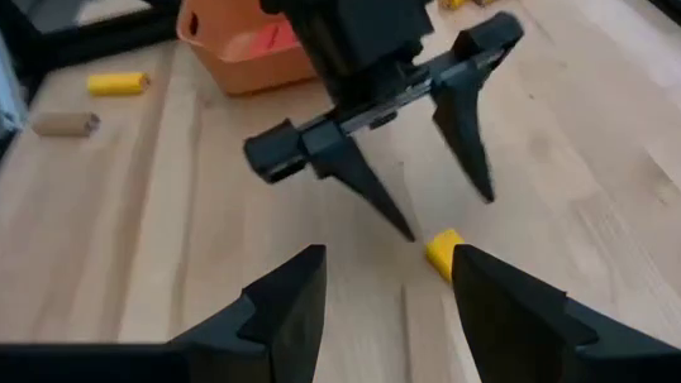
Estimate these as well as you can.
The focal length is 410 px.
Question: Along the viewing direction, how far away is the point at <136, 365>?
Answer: It's 3.6 centimetres away.

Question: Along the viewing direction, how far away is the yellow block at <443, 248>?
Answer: It's 27.8 centimetres away.

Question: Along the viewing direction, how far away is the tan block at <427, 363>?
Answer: It's 23.9 centimetres away.

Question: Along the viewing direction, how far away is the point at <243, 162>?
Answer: It's 38.7 centimetres away.

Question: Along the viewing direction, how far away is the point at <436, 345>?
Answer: It's 24.7 centimetres away.

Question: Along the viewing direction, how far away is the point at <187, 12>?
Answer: It's 43.2 centimetres away.

